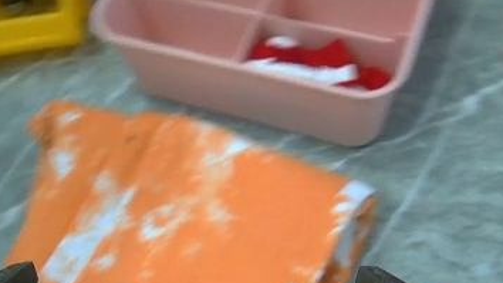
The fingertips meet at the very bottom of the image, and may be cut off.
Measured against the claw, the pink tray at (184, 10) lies left.
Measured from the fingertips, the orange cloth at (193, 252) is 24.1 centimeters away.
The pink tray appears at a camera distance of 45.2 centimeters.
